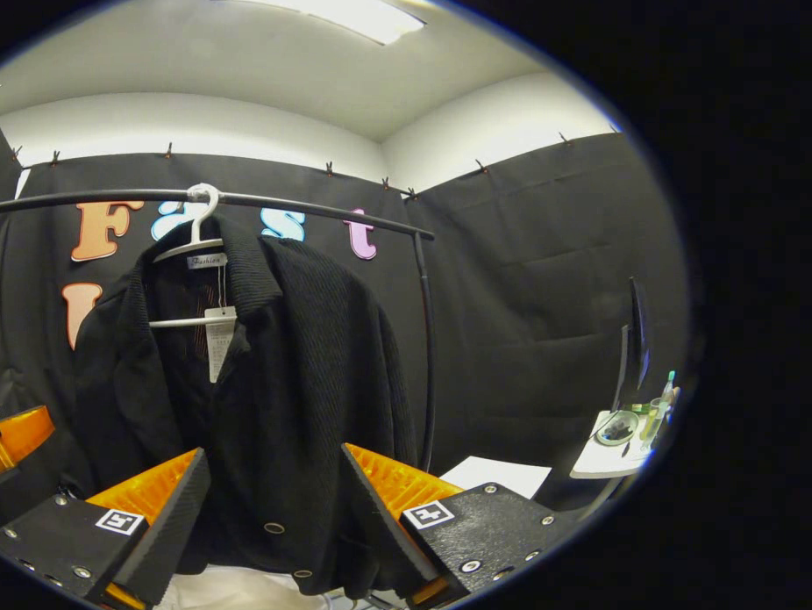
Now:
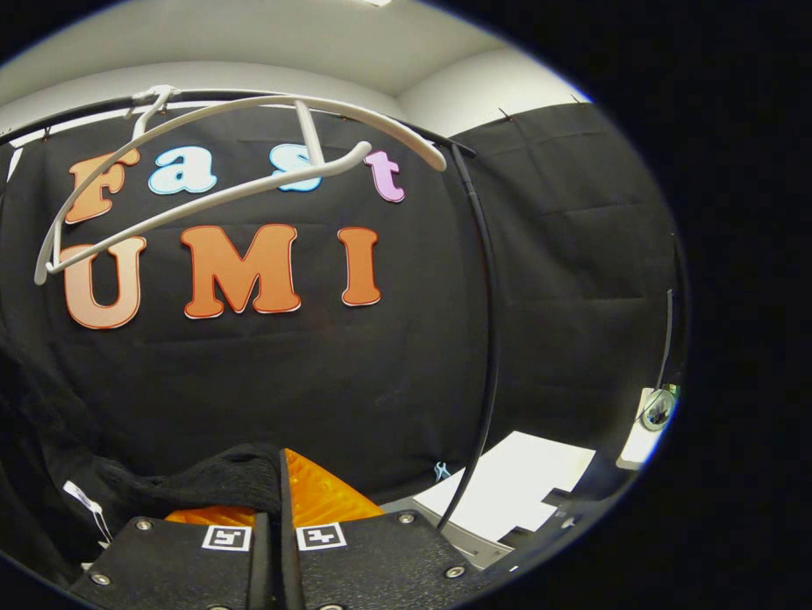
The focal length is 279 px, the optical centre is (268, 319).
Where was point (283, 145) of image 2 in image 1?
[273, 205]
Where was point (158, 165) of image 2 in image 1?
[160, 213]
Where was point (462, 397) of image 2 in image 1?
[421, 430]
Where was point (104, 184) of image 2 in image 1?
[110, 226]
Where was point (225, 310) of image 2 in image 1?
hidden
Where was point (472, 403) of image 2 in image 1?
[430, 435]
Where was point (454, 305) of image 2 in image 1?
[414, 349]
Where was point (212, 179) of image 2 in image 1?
hidden
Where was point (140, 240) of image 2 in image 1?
hidden
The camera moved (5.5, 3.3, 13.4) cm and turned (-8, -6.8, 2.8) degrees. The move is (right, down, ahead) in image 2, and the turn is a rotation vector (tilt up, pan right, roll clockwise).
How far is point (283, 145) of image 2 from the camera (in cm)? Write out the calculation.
In image 1: (273, 205)
Lens distortion: too large to triangulate
Estimated depth ~ 88.8 cm
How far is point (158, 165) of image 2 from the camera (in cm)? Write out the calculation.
In image 1: (160, 213)
Lens distortion: too large to triangulate
Estimated depth ~ 78.6 cm
